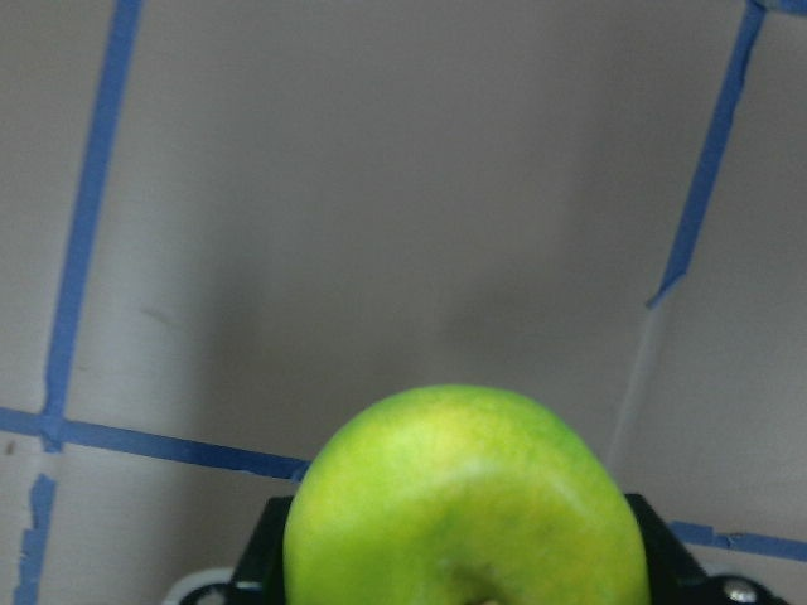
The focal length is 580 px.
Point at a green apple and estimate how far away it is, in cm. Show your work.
Location: (455, 494)
Edge pixels: (296, 495), (622, 495)
Size in the image = 622 − 296 = 326 px
Physical size ≈ 7.5 cm
Depth = focal length × physical size / size in the image = 580 × 7.5 / 326 = 13.3 cm
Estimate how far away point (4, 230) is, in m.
0.231
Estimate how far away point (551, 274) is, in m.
0.249
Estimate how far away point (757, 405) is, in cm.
26.5
